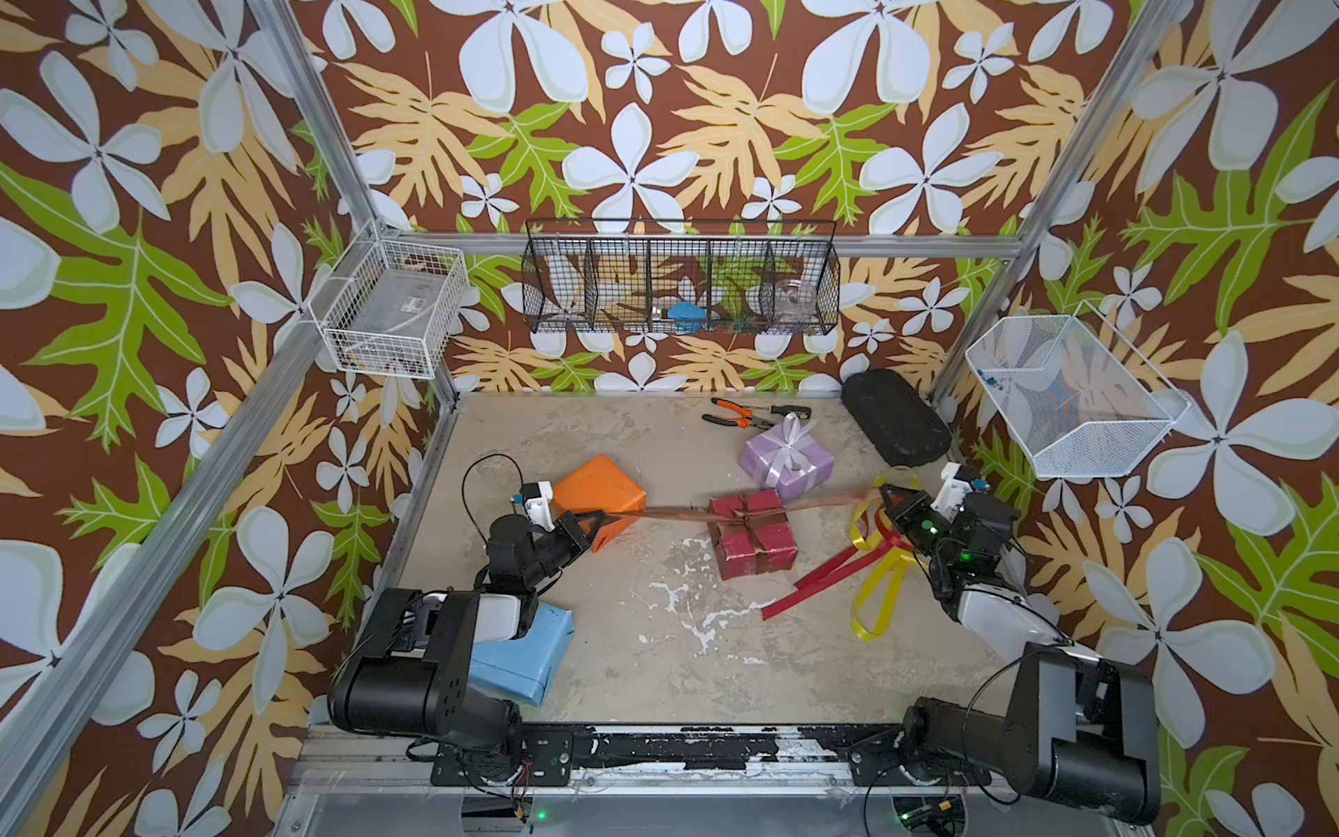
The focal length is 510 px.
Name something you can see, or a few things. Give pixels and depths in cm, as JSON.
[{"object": "orange handled pliers", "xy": [748, 420], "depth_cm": 116.0}, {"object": "black oval case", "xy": [909, 430], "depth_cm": 108.9}, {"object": "white mesh basket", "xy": [1083, 403], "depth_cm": 82.6}]
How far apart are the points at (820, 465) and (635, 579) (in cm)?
42.5
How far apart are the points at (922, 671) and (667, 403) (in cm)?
74.0
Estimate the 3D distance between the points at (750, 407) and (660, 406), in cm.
21.2
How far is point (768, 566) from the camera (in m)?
0.904
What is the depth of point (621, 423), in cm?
118.1
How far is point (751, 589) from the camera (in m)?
0.927
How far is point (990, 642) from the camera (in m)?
0.575
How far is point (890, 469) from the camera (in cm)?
108.4
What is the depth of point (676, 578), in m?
0.939
